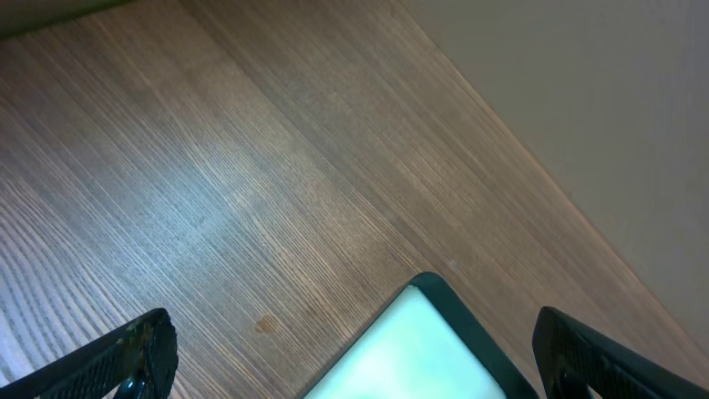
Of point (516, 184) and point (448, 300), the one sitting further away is point (516, 184).
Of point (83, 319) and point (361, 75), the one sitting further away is point (361, 75).
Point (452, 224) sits forty-three centimetres from the camera.
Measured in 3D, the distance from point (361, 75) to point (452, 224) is twenty-two centimetres.
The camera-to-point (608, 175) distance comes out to forty-six centimetres.
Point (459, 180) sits forty-six centimetres from the camera.
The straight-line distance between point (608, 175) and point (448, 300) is twenty-nine centimetres.
